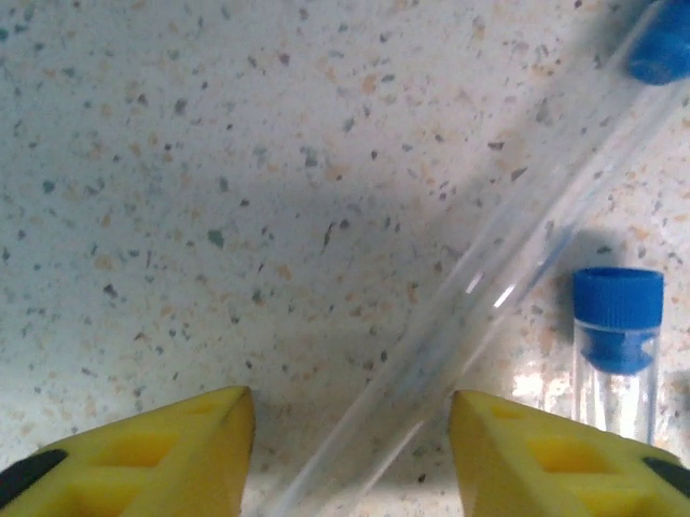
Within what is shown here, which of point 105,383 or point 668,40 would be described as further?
point 105,383

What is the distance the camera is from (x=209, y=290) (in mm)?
94

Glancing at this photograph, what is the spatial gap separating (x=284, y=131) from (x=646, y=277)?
7.7 centimetres

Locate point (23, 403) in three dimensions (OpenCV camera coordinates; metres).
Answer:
(-0.077, 0.035, 0.100)

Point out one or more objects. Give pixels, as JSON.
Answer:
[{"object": "slim clear tube", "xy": [506, 269]}]

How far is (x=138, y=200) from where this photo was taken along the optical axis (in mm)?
92

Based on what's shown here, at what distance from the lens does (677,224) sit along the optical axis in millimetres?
89

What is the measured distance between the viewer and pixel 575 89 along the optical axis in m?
0.086

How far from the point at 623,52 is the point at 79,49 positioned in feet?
0.370

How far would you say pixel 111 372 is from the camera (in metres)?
0.098

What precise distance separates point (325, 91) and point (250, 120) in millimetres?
17

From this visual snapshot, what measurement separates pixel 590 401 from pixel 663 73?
7.1cm

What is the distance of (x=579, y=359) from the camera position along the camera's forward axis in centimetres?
9.2

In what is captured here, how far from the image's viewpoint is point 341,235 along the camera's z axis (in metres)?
0.092

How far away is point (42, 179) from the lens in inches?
3.62

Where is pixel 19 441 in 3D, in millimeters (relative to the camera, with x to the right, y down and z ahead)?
(-79, 45, 101)

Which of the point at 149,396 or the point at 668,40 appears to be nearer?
the point at 668,40
